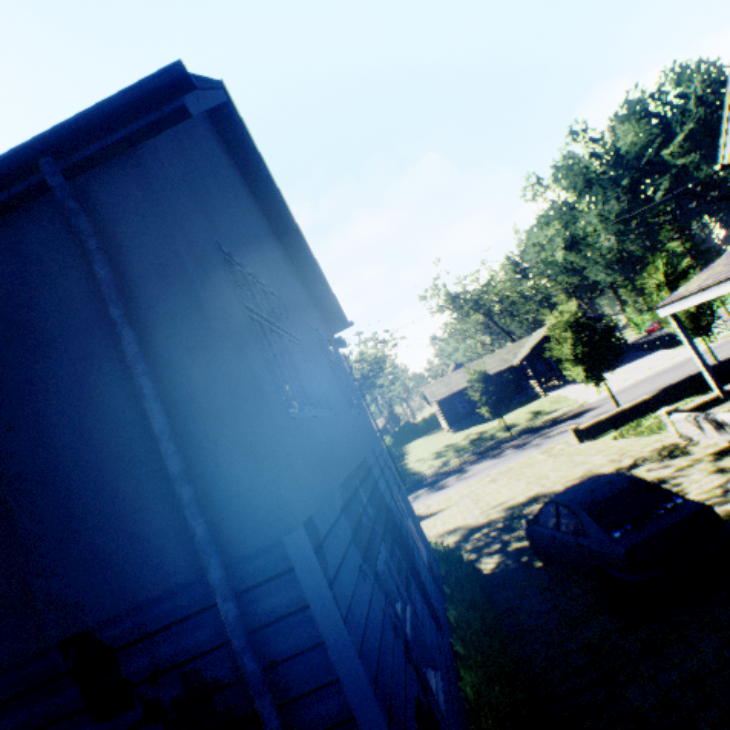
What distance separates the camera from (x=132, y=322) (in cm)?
367

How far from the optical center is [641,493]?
9018mm

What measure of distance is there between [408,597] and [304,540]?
12.0ft

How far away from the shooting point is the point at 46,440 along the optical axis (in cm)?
364

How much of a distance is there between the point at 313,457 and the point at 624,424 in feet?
85.3

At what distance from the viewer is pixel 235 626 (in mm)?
3282

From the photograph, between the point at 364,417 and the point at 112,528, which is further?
the point at 364,417

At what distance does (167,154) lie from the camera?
4.69 meters

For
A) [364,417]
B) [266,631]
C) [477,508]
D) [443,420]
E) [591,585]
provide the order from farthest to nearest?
1. [443,420]
2. [477,508]
3. [364,417]
4. [591,585]
5. [266,631]

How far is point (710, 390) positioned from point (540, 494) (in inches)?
533

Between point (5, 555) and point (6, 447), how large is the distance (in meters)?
0.78

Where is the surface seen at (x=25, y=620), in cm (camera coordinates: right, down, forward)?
(-244, 182, 354)

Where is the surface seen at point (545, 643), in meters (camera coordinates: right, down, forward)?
(2.97, 4.60, 8.80)

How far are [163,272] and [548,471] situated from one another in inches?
827

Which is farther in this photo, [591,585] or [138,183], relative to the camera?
[591,585]

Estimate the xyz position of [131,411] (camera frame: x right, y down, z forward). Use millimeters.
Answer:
(-1754, 340, 3605)

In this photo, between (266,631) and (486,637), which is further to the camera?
(486,637)

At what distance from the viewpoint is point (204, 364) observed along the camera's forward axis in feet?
11.8

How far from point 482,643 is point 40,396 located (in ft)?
24.7

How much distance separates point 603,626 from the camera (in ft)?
28.0

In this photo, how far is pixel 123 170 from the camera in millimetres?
3789

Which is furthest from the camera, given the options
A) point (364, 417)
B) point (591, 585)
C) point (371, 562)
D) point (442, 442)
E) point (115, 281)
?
point (442, 442)

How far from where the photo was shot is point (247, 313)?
5.11 meters
